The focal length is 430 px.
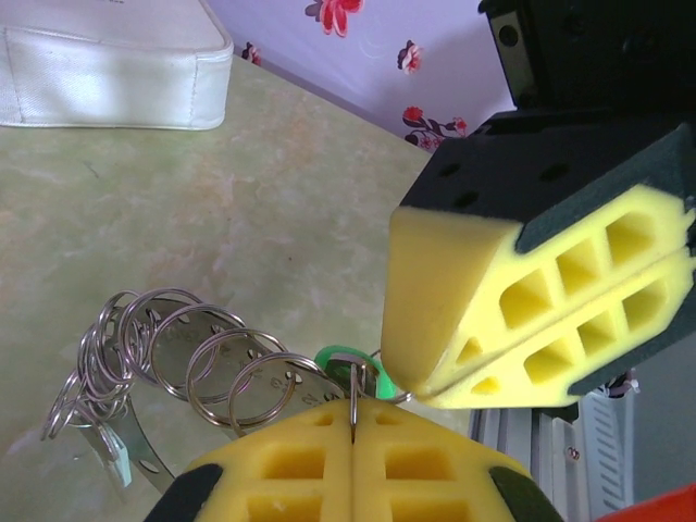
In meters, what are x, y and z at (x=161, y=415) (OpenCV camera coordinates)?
(-0.118, 0.098, 0.268)

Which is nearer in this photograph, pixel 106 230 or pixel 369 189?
pixel 106 230

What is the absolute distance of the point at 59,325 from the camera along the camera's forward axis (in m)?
0.28

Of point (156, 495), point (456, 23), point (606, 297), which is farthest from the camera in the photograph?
point (456, 23)

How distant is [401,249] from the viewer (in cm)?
9.8

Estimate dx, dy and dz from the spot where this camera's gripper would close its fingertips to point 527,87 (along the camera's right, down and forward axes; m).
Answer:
(0.051, -0.080, 0.028)

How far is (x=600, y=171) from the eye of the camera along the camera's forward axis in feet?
0.25

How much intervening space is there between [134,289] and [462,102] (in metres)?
0.54

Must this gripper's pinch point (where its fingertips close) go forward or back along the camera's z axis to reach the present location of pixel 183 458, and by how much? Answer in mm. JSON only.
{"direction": "forward", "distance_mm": 161}

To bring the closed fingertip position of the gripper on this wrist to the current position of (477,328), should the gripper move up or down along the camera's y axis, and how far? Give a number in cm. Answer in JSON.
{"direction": "up", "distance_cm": 1.7}

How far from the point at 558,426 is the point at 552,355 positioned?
0.33m

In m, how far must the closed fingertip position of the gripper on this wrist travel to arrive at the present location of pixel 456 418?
0.28

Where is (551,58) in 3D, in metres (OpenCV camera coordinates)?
(0.052, -0.052, 0.109)

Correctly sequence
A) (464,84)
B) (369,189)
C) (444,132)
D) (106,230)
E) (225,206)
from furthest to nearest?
(444,132) > (464,84) > (369,189) > (225,206) > (106,230)

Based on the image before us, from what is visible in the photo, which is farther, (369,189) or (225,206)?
(369,189)

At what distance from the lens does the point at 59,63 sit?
0.38 meters

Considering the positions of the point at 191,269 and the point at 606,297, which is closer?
the point at 606,297

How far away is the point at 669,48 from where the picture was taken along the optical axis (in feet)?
0.28

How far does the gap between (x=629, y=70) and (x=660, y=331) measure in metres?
0.06

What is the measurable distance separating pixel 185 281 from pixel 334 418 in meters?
0.29

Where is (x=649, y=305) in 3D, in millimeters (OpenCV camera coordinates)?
(67, 10, 94)

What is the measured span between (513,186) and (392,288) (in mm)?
34

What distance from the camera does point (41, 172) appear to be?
1.220ft

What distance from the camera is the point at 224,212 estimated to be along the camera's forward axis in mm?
415

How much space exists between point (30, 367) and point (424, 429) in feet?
0.93

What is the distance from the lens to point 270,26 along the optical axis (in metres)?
0.68

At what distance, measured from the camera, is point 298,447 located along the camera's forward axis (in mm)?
71
